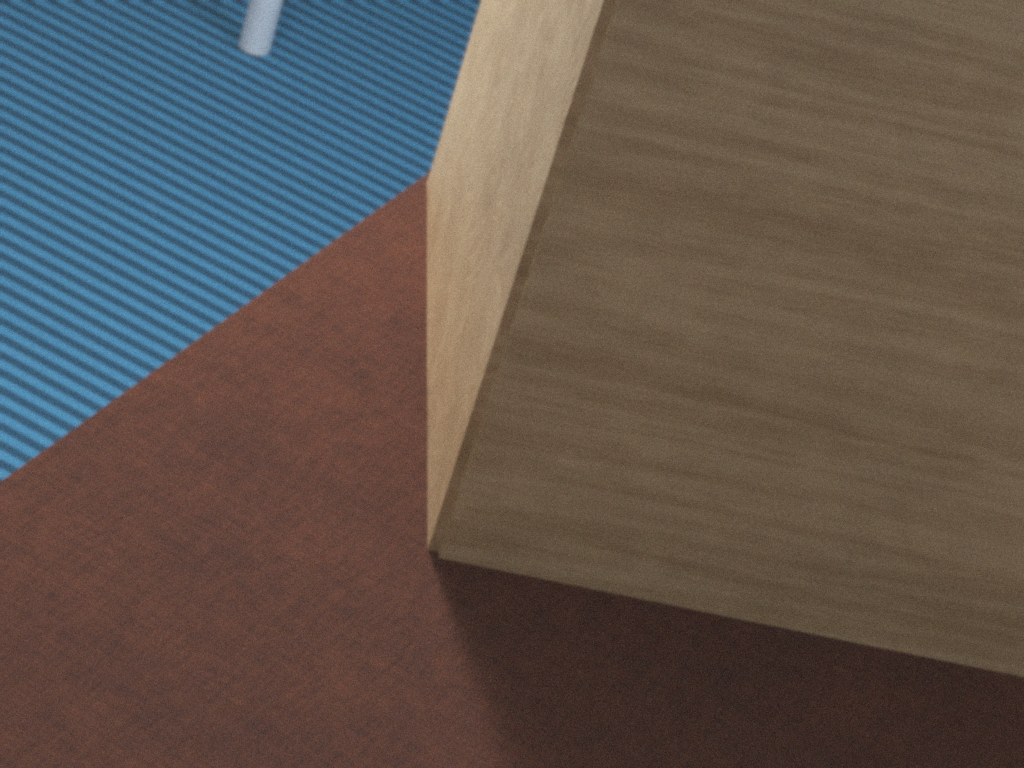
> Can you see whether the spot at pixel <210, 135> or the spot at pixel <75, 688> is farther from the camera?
the spot at pixel <210, 135>
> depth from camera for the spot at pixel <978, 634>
about 1.24 m
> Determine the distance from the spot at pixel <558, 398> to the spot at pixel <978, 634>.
about 0.19 m
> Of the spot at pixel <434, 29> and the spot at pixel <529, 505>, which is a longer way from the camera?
the spot at pixel <434, 29>
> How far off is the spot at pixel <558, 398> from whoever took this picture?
about 1.17 m
